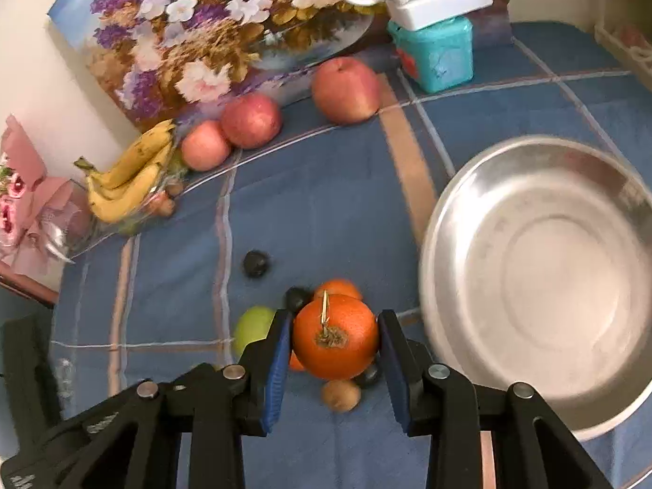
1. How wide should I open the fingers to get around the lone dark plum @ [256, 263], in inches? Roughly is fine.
1in.
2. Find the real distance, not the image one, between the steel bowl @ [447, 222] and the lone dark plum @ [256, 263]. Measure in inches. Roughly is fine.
6in.
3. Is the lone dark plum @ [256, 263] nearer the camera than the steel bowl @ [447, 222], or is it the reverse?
The steel bowl.
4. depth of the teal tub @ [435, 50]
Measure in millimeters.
229mm.
